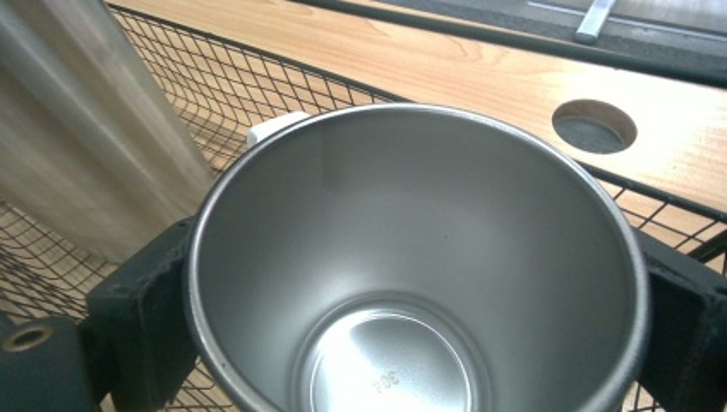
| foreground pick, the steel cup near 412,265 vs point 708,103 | the steel cup near 412,265 |
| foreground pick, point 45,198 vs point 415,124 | point 415,124 |
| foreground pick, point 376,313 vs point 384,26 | point 376,313 |
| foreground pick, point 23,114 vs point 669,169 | point 23,114 |
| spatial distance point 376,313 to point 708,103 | 0.276 metres |
